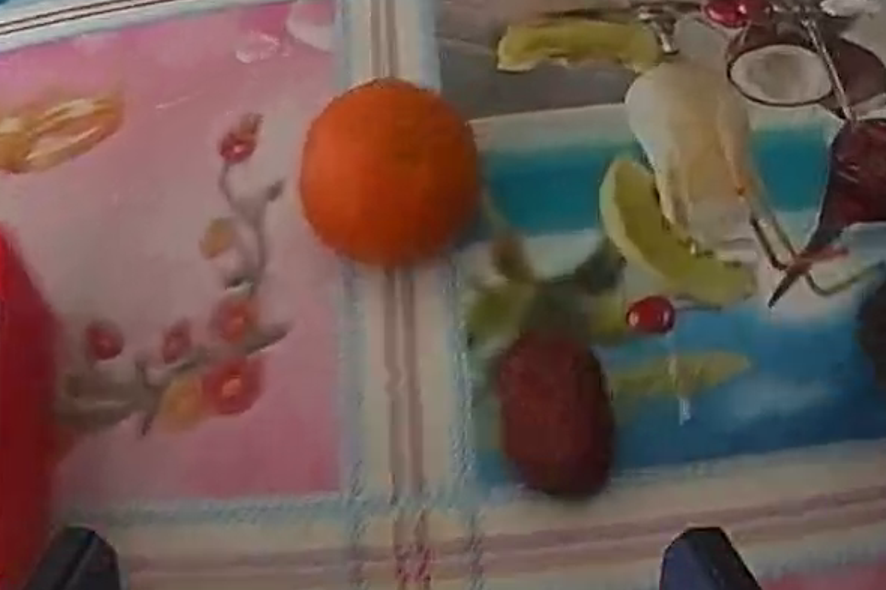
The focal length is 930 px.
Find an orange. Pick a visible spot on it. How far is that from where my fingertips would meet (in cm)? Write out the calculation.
Where the fingertips would meet: pixel (383, 550), depth ~ 13.1 cm
Orange: pixel (391, 156), depth ~ 15.4 cm
Forward = object depth - fingertip depth = 15.4 - 13.1 = 2.3 cm
Right of the fingertips ~ 0.1 cm
Down from the fingertips ~ -6.1 cm
Straight-line distance = sqrt(forward**2 + right**2 + down**2) = sqrt(2.3**2 + 0.1**2 + (-6.1)**2) = 6.5 cm
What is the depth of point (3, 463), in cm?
13.4
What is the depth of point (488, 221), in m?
0.18
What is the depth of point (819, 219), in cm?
16.9
